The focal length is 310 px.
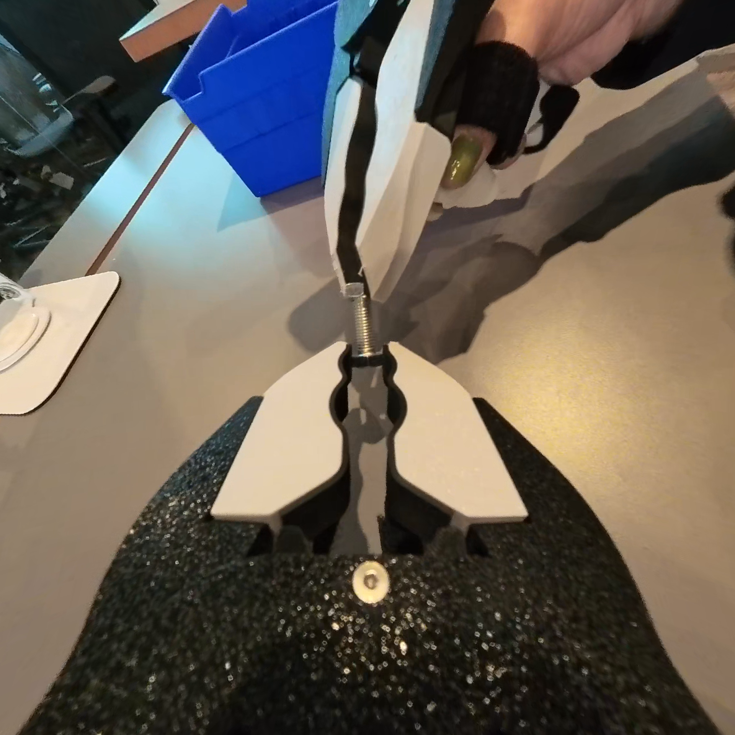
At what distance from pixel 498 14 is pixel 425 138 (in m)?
0.046

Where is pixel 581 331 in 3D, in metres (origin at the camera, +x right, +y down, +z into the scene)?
(0.112, -0.019, 0.161)

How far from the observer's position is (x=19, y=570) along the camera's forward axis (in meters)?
0.201

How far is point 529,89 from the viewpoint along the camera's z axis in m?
0.099

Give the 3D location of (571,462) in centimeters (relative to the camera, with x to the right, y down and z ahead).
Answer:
(9.0, 4.2, 13.6)

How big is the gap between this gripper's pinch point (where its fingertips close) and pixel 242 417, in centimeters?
7.1

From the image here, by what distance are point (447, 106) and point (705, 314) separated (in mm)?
156

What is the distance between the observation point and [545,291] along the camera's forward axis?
0.178 metres

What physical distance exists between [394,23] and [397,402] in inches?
5.49

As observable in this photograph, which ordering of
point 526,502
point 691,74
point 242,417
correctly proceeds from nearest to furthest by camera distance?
1. point 526,502
2. point 242,417
3. point 691,74

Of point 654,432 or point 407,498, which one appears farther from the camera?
point 654,432

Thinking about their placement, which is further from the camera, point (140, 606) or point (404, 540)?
point (404, 540)

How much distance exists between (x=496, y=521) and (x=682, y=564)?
10.7 cm

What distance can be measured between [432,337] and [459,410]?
10.2 centimetres

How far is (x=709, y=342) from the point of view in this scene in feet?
0.461

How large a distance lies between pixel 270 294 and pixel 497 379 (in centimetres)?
18.5

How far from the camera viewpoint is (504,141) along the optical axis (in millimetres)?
108

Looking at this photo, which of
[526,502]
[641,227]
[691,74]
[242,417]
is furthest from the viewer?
[691,74]

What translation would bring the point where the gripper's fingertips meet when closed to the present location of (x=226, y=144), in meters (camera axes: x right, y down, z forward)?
(-0.127, -0.191, 0.133)

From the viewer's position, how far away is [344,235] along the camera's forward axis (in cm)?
12.9

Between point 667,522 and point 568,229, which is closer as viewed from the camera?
point 667,522

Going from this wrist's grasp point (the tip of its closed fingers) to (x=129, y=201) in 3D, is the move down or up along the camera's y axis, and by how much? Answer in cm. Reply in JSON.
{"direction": "up", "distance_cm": 23.2}

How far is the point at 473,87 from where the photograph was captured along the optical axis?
97mm

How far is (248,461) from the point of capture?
0.074 m

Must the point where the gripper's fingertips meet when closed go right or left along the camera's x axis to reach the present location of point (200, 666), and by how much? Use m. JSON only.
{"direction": "left", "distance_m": 0.022}

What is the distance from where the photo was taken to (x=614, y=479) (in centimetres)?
12.8

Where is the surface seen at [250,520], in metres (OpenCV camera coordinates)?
(-0.024, 0.031, 0.063)
